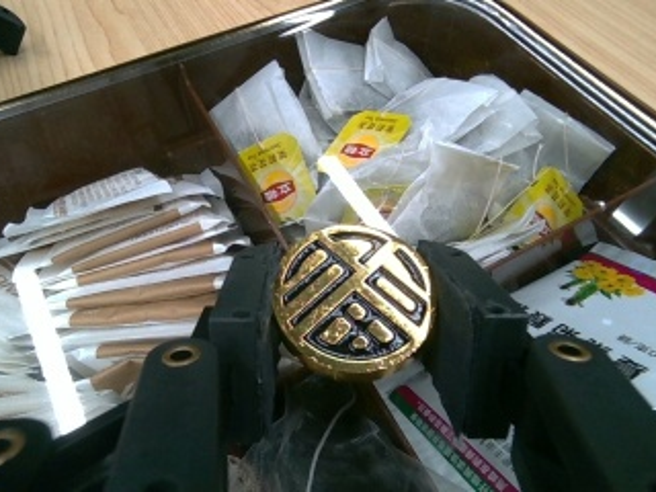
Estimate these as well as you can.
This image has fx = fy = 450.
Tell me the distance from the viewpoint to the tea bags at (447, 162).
14.8 centimeters
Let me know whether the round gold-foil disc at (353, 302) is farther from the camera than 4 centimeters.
Yes
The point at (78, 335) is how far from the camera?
11.9 centimeters
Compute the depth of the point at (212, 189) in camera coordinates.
16.3 centimeters
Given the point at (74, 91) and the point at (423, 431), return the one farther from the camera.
The point at (74, 91)
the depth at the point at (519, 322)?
7.2 centimeters
